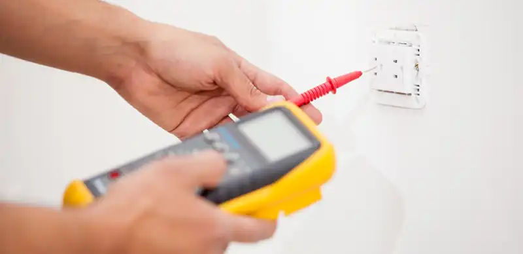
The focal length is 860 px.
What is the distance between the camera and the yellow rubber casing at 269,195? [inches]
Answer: 22.7 inches.
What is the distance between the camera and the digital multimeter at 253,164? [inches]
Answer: 22.9 inches.
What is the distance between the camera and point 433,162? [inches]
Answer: 27.6 inches.
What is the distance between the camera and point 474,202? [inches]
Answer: 27.2 inches.
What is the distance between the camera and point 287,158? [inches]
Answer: 23.0 inches.
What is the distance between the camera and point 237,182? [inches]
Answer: 22.3 inches.
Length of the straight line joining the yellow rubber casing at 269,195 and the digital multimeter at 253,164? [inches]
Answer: 0.9 inches.
